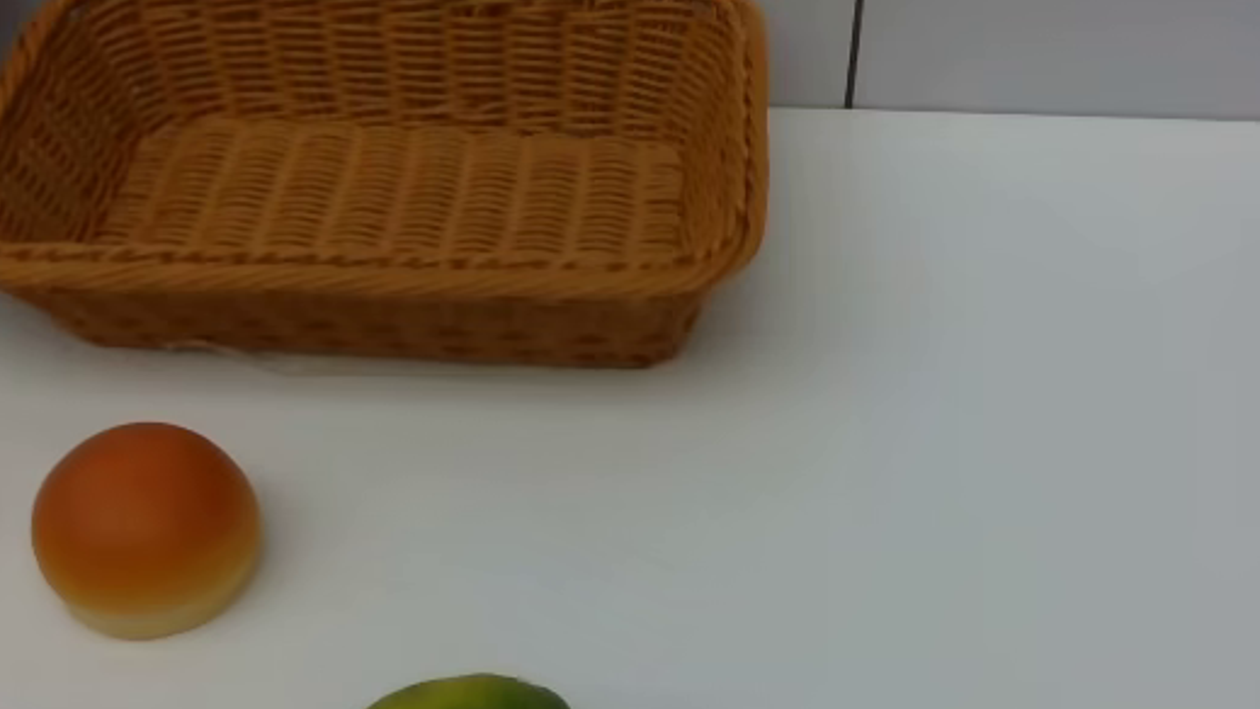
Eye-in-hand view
Query: Hey, how wide's the peach?
Result: 6.7 centimetres.
Query: The peach at pixel x=144, y=528 to the tan basket at pixel x=722, y=149, how far?
Result: 27.0 centimetres.
Query: Which sits further from the lens, the peach or the tan basket?
Result: The tan basket.
